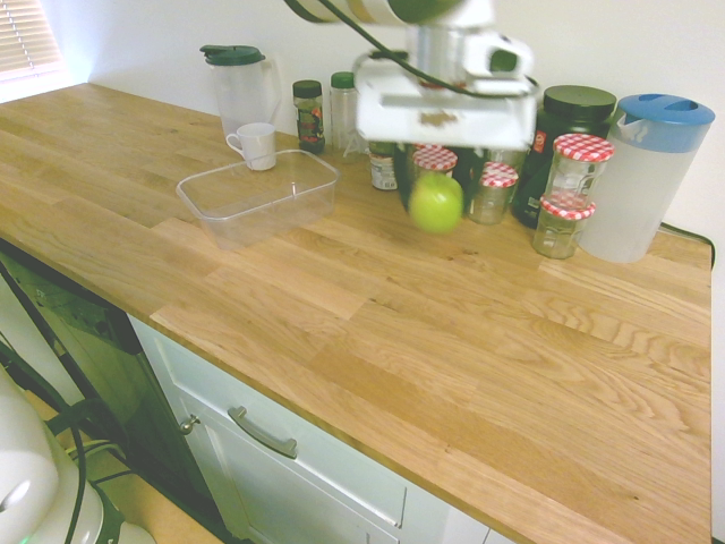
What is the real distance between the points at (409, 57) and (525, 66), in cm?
11.7
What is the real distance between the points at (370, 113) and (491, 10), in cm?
15.9
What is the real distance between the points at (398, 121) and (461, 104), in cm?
7.3
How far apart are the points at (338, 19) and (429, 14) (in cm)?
9.9
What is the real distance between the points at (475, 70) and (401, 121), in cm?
10.0
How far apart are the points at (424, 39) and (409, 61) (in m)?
0.033
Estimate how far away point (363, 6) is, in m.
0.376
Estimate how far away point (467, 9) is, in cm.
41.8
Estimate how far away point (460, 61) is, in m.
0.442
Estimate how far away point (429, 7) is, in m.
0.364
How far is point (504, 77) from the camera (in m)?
0.452
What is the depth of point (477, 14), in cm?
42.3
